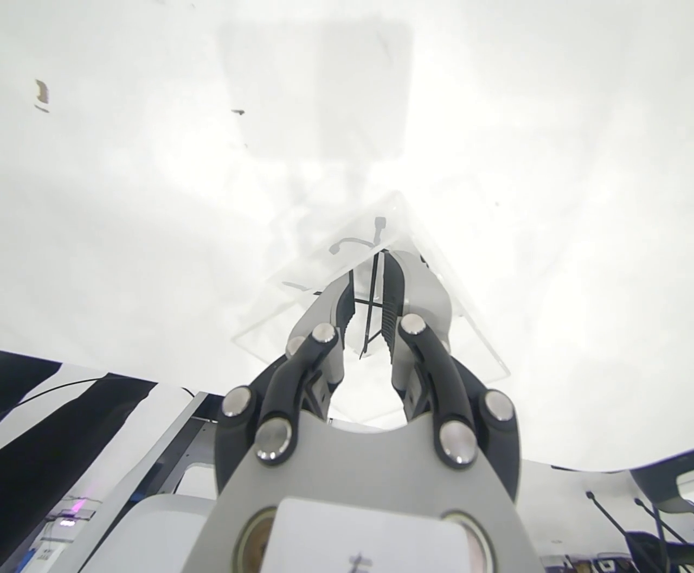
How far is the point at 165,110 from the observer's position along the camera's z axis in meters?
0.096

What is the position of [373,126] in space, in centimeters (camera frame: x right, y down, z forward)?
(0.2, -5.6, 9.6)

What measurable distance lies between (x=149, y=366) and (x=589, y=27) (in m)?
0.315

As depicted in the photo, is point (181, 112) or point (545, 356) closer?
point (181, 112)

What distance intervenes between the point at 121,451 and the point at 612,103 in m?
3.230

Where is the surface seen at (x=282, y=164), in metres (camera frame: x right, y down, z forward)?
(-0.037, -0.045, 0.105)

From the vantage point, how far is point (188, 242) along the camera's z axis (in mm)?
129

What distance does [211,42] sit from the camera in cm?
8.4

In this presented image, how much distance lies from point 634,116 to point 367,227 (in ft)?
0.363

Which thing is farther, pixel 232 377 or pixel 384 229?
pixel 232 377

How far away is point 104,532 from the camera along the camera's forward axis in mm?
306

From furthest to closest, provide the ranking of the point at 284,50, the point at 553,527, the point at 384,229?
the point at 553,527
the point at 384,229
the point at 284,50

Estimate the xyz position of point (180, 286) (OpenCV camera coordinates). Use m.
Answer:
(-0.113, 0.011, 0.146)

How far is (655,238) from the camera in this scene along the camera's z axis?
11.6 centimetres

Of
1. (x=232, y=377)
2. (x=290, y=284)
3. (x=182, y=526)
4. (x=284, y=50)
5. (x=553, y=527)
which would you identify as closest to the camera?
(x=284, y=50)

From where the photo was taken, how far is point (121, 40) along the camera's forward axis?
0.084 meters

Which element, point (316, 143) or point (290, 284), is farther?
point (290, 284)

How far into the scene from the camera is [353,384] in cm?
19.7

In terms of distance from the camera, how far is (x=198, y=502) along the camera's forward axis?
1.118 feet

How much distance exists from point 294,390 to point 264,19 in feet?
0.389

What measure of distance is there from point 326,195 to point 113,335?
0.636 feet

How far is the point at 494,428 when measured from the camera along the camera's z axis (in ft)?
0.208

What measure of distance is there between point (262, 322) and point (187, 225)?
0.072 meters
